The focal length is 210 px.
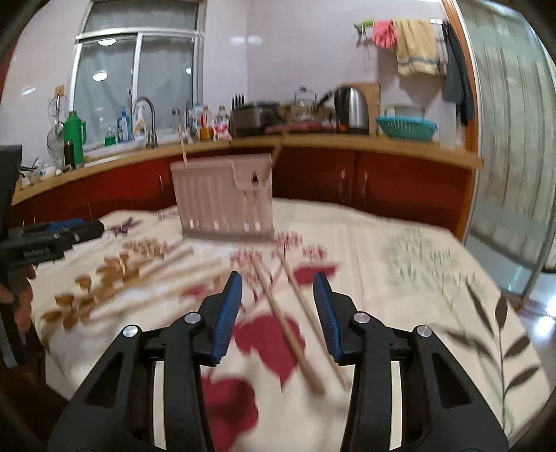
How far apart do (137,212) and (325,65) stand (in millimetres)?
1364

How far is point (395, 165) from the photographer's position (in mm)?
563

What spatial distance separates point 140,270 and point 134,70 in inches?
65.23

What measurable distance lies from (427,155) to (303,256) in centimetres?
46.4

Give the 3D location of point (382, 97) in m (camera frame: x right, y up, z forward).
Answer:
(0.584, 0.711, 0.950)

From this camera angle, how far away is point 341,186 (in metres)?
0.712

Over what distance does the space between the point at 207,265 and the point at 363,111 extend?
2.717 ft

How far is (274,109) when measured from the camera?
3.813 feet

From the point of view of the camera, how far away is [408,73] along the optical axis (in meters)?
0.728

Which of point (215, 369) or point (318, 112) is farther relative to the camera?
point (318, 112)

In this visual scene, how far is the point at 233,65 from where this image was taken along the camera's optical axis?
4.877 ft

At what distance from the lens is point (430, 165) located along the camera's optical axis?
0.483 m

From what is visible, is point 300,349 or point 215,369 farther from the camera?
point 300,349

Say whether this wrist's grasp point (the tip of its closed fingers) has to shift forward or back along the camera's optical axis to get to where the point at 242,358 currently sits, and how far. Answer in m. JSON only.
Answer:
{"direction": "forward", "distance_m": 0.041}

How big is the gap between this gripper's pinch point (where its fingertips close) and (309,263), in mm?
198

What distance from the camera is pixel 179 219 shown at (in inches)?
19.91

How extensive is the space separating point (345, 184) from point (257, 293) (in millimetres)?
554

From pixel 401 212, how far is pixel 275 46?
1.618m

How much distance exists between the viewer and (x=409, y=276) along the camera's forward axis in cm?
26.7

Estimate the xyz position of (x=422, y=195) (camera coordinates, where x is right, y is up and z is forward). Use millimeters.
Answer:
(428, 85, 531)

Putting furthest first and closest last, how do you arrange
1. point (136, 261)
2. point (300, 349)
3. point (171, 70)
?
point (171, 70)
point (136, 261)
point (300, 349)

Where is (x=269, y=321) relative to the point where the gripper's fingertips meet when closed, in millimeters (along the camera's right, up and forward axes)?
(-11, -68, 86)

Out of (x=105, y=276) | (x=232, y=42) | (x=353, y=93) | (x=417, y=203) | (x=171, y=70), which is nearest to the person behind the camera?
(x=105, y=276)

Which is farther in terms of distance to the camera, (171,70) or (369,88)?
(171,70)

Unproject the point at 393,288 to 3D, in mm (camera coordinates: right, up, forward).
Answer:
(153, -86, 249)

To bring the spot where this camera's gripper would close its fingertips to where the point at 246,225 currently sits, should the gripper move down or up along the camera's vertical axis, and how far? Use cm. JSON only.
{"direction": "up", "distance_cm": 3.4}

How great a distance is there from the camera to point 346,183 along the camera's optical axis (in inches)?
27.27
